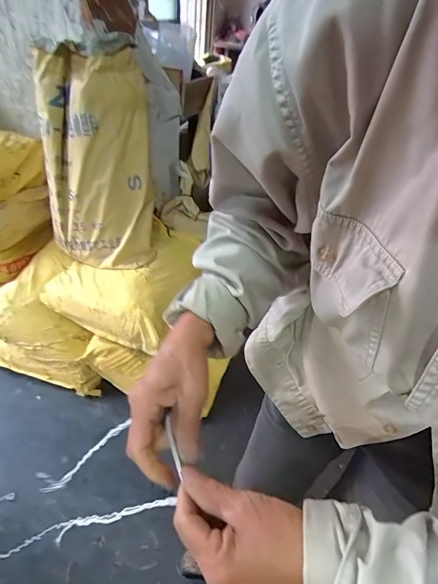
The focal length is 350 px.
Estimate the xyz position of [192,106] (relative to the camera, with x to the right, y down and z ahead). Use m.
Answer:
(-0.121, -0.842, 1.610)

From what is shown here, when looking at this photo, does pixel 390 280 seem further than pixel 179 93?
No

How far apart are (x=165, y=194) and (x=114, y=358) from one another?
891 mm

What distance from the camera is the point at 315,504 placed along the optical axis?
24.6 cm

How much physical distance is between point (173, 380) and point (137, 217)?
1083 millimetres

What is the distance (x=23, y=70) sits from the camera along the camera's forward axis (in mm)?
1591

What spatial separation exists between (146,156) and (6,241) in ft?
2.402

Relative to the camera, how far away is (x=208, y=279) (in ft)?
1.138

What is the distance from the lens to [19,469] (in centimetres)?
109.4

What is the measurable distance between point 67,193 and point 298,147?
3.911 ft

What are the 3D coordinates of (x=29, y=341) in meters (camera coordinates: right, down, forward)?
(-0.686, 0.181, 1.280)

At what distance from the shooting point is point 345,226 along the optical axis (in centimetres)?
23.4

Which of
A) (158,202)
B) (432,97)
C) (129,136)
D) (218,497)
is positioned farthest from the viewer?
(158,202)

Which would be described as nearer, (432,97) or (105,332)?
(432,97)

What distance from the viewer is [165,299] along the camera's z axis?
1.241 metres

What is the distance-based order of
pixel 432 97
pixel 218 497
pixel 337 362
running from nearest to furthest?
pixel 432 97
pixel 218 497
pixel 337 362

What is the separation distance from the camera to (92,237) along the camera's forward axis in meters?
1.281

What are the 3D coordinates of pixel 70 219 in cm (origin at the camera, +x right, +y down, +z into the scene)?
(-52.5, -25.6, 125.3)

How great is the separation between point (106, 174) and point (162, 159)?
0.483 metres

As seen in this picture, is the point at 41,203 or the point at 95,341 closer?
the point at 95,341

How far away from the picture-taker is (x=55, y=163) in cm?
116.4

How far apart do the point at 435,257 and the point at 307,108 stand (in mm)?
111

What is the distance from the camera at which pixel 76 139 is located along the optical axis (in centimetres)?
113.7
